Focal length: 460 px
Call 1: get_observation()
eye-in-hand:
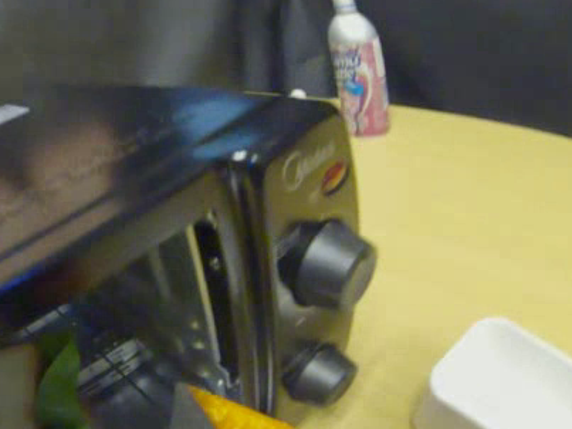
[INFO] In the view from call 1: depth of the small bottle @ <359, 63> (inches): 20.3
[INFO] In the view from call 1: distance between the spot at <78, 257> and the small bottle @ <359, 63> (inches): 19.2
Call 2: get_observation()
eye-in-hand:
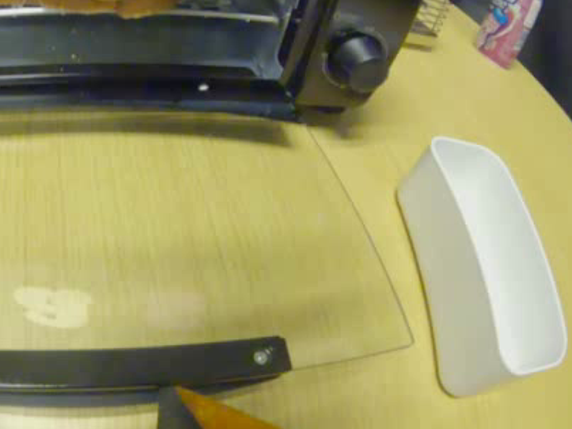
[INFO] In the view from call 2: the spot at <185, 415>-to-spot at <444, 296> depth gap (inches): 4.1
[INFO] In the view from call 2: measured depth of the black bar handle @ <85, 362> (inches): 5.7
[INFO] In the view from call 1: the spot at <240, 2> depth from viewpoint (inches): 29.4
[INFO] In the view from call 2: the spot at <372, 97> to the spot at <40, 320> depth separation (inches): 8.1
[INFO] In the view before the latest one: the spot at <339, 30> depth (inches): 20.1
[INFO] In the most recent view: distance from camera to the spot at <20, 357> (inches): 5.3
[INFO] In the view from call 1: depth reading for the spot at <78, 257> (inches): 3.8
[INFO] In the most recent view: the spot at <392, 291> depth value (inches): 9.5
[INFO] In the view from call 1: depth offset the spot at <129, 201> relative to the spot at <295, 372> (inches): -3.1
